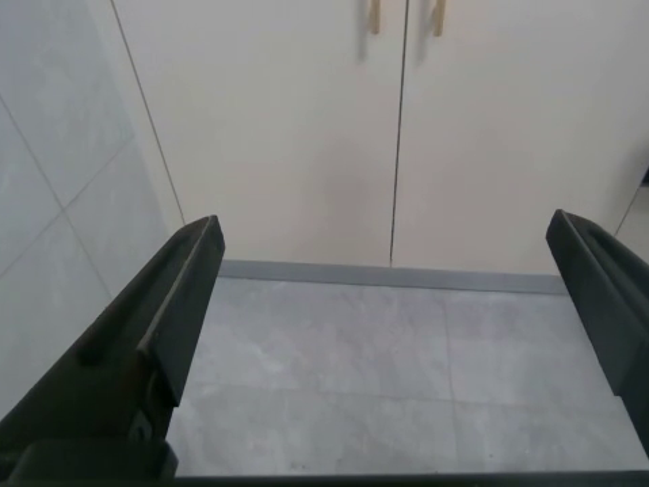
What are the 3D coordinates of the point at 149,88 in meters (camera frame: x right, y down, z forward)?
(-0.264, -0.234, 0.685)

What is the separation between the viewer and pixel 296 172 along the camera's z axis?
757mm

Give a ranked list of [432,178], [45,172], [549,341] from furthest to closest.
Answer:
1. [549,341]
2. [432,178]
3. [45,172]

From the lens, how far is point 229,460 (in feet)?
2.387

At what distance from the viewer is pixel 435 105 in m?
0.643

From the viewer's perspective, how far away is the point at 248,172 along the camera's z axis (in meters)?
0.769

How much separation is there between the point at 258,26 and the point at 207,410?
634mm

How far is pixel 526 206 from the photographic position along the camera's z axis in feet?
2.441

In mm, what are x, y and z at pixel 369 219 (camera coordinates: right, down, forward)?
(83, -45, 807)

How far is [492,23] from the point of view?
55.7 centimetres

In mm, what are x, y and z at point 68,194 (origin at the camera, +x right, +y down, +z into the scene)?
(-338, -64, 603)

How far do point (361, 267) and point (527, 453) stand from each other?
1.567 ft

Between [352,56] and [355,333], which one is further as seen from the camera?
[355,333]

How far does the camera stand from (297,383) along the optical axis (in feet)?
2.729

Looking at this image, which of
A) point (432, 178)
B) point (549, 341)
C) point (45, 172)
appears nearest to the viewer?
point (45, 172)

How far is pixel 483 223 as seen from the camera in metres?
0.782

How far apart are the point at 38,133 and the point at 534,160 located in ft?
2.267

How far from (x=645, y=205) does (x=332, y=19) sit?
23.60 inches

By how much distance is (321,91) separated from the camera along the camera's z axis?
0.651 meters

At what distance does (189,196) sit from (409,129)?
41.5 centimetres

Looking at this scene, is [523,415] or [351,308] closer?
[523,415]

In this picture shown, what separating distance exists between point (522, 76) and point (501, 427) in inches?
22.50

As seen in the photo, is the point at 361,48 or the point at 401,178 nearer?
the point at 361,48
